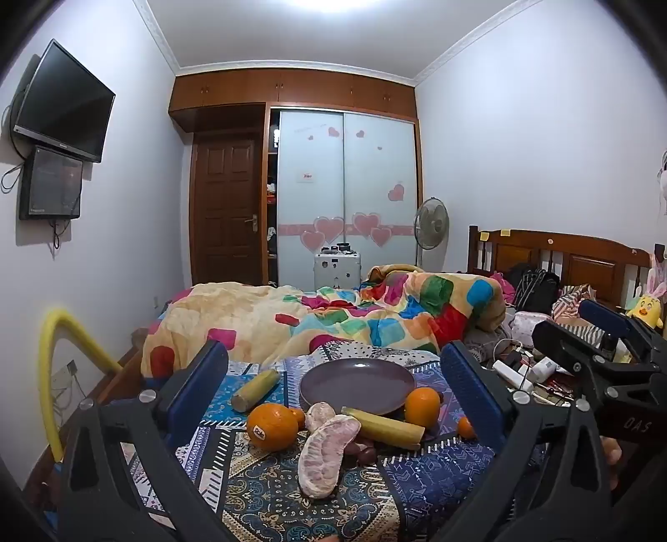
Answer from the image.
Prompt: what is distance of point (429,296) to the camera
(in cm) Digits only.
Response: 92.6

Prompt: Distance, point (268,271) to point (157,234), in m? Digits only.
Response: 1.132

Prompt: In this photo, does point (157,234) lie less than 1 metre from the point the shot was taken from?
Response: No.

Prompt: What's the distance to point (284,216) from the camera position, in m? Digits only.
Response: 2.248

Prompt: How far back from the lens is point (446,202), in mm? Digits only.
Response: 2075

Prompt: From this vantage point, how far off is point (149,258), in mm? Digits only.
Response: 1758

